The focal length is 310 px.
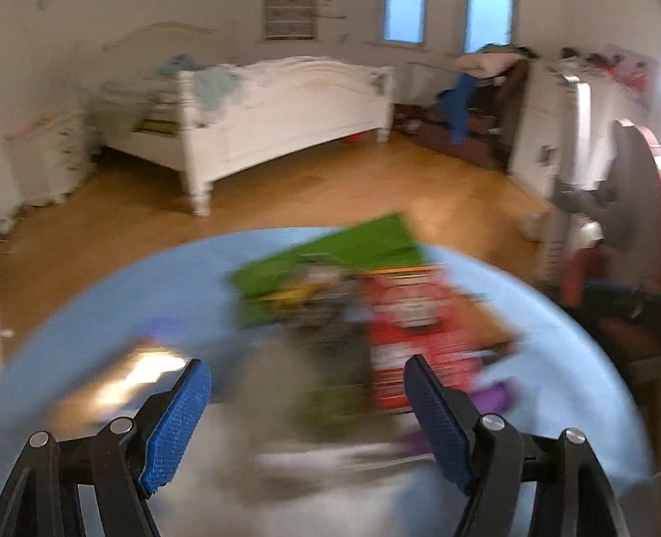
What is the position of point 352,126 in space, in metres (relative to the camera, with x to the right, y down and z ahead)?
(0.185, -1.088, 2.227)

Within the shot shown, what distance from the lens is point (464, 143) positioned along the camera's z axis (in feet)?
7.782

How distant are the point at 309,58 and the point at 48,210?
2.049 meters

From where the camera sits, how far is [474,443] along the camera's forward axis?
6.3 cm

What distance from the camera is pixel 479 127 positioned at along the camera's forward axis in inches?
87.47

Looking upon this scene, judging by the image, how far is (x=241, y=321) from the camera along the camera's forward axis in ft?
0.742

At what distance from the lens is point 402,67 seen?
296.7 centimetres

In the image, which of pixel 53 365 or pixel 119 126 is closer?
pixel 53 365

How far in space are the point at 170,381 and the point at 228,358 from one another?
0.146 ft

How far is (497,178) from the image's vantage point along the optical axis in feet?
7.295

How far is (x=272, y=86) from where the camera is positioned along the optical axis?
1.408m

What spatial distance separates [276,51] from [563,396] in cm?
430.9

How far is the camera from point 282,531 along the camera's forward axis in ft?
0.386

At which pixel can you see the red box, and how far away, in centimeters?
(416,329), 17.1 centimeters

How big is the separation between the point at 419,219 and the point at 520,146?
1.488 m

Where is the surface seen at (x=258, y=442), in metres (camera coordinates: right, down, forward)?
(-0.040, 0.101, 0.158)

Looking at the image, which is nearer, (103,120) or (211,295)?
(211,295)

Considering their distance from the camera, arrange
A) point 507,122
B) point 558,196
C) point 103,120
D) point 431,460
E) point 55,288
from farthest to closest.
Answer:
point 507,122, point 103,120, point 55,288, point 558,196, point 431,460
